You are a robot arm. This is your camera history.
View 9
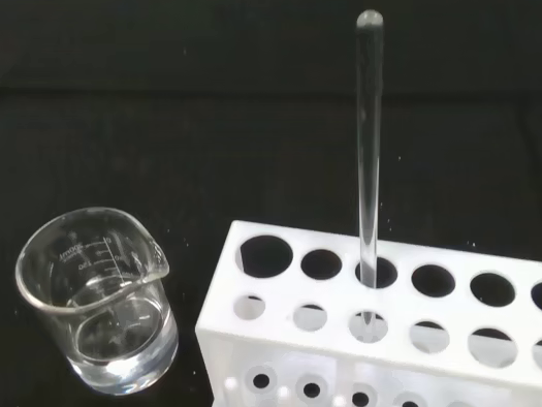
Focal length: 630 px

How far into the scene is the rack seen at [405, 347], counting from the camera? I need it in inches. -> 11.4
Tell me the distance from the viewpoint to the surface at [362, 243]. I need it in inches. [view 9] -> 11.2
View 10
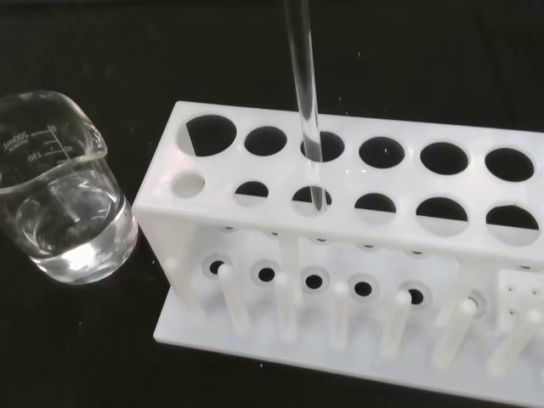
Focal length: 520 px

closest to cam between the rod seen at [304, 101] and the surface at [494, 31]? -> rod seen at [304, 101]
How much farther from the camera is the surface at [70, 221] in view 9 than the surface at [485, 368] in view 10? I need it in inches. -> 3.2
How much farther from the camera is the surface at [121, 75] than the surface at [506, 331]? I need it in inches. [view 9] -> 11.3
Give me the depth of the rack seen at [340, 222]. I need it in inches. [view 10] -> 8.8
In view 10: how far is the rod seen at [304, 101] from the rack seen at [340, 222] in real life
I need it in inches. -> 2.1
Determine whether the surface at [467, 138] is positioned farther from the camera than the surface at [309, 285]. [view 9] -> yes
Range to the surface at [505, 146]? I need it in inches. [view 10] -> 9.6
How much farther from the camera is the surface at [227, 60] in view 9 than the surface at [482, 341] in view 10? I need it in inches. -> 12.3
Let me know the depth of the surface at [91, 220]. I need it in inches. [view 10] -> 11.3
